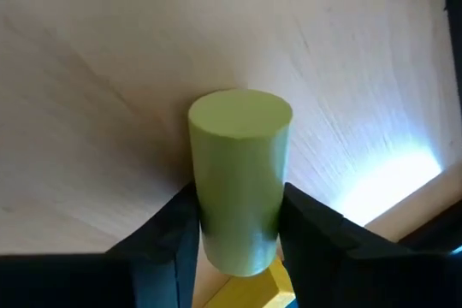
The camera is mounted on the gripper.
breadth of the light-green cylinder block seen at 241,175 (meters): 0.03
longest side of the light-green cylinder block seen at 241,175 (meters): 0.07
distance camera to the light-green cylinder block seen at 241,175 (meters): 0.08
